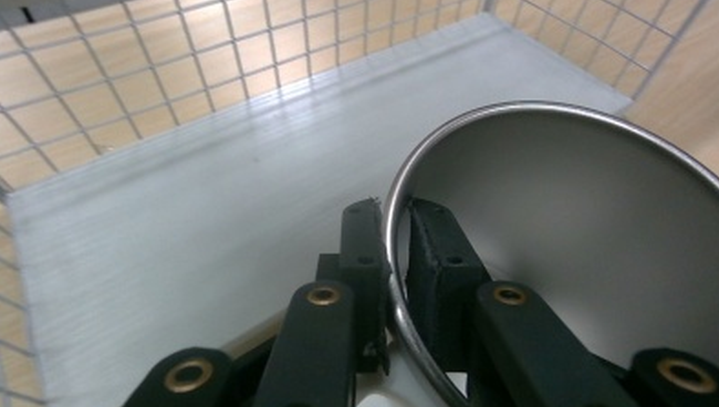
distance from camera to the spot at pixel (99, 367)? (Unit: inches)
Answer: about 6.7 in
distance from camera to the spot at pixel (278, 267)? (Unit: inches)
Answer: about 8.0 in
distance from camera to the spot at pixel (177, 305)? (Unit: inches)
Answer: about 7.4 in
